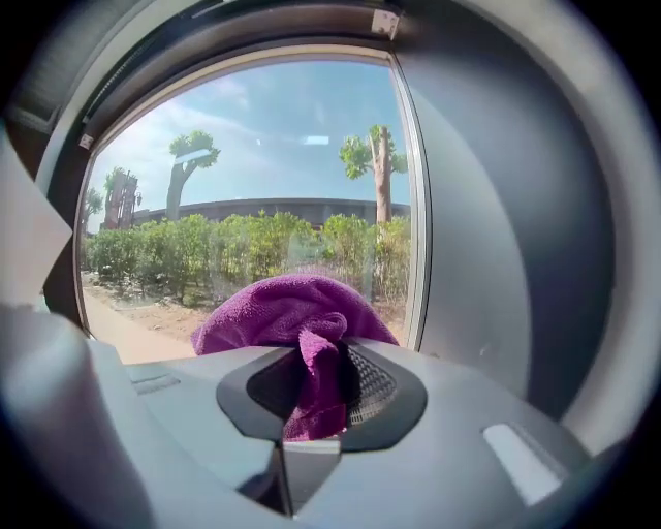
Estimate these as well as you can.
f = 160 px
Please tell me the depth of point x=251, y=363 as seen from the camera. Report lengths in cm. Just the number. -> 6.1
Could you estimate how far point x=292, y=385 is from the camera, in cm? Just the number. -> 7.8
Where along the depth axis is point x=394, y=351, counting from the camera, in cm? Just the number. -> 7.5
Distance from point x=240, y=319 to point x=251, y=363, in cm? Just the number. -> 3.3
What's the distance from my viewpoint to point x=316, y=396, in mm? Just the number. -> 80
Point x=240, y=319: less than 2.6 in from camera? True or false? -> false
